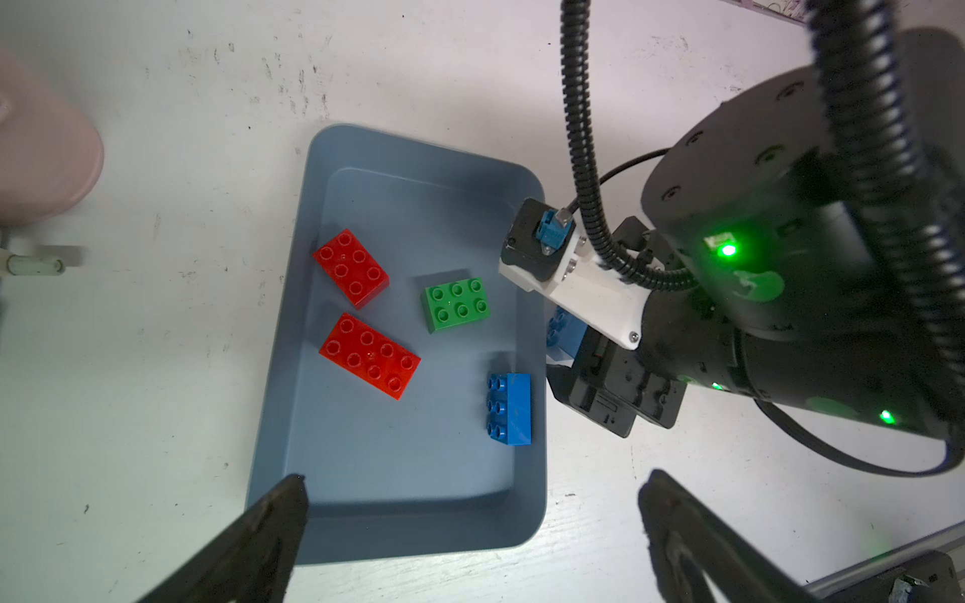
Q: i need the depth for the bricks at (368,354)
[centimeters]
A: 23.9 centimeters
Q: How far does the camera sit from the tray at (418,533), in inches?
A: 8.9 inches
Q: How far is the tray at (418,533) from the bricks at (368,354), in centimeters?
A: 11.7 centimeters
